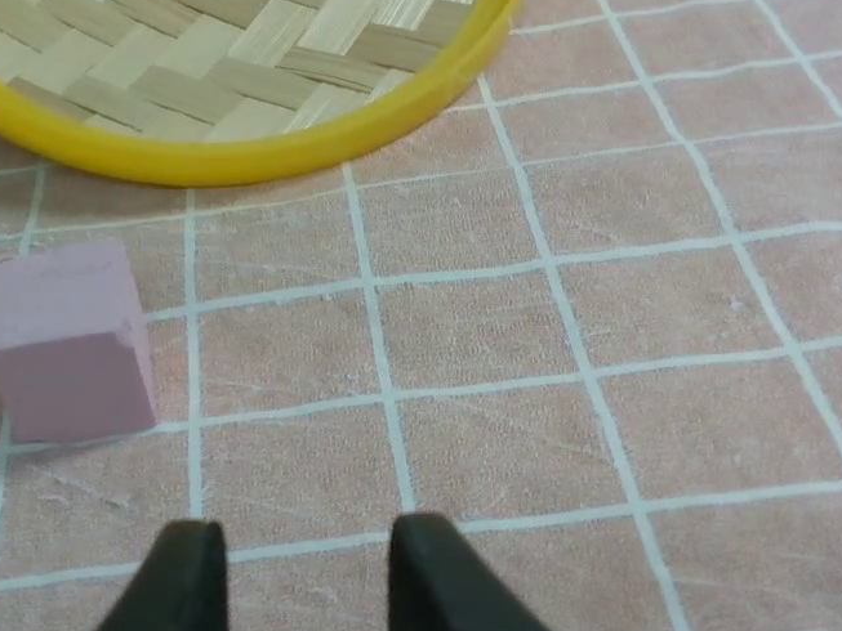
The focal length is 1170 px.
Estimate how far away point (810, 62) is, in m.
0.36
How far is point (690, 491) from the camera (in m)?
0.25
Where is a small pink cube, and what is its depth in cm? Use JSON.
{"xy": [66, 335], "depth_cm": 26.3}
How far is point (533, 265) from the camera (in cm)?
30.7
